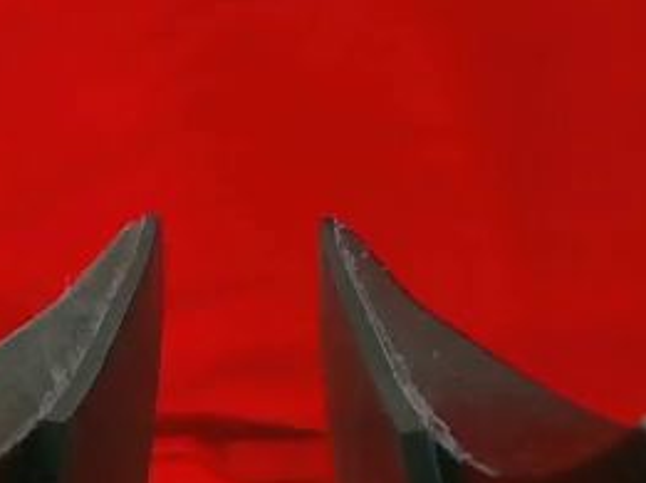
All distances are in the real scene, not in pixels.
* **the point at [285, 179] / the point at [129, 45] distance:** 6 cm
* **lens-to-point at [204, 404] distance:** 26 cm
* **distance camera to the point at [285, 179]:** 25 cm
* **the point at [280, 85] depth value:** 24 cm
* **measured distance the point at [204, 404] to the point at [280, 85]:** 9 cm
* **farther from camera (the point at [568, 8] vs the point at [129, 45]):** the point at [129, 45]
